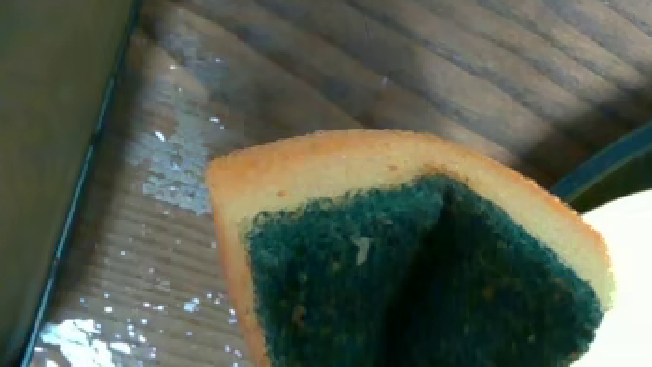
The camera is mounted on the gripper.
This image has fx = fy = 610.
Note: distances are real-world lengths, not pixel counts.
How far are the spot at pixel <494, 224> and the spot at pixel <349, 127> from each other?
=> Somewhere around 0.124 metres.
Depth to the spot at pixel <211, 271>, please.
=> Maybe 0.190 metres.
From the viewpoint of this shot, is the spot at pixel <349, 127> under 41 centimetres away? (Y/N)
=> Y
